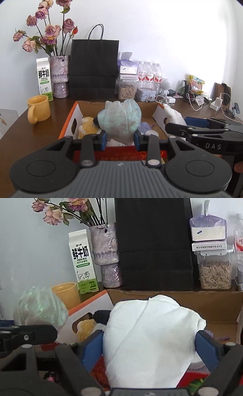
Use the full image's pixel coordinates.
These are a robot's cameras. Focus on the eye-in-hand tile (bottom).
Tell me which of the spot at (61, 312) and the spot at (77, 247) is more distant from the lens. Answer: spot at (77, 247)
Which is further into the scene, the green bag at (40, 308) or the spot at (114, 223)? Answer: spot at (114, 223)
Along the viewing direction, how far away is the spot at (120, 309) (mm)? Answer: 151
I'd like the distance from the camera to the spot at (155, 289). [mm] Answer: 663
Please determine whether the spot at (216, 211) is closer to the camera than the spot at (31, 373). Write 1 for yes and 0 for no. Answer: 0
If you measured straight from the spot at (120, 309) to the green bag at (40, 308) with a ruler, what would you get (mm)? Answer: 89
